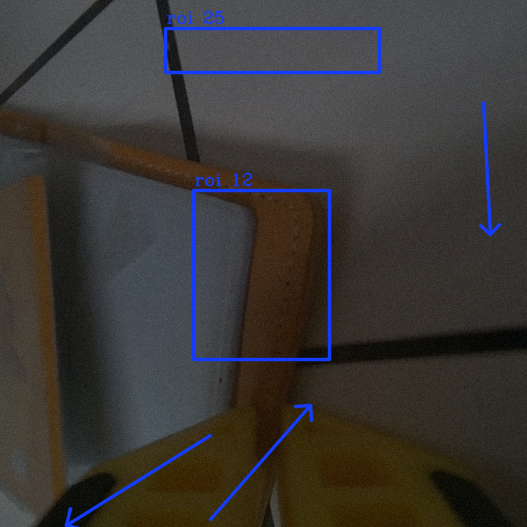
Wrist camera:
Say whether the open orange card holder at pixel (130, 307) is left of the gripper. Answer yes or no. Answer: Yes.
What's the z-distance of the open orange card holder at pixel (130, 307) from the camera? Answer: Looks like 102 mm.
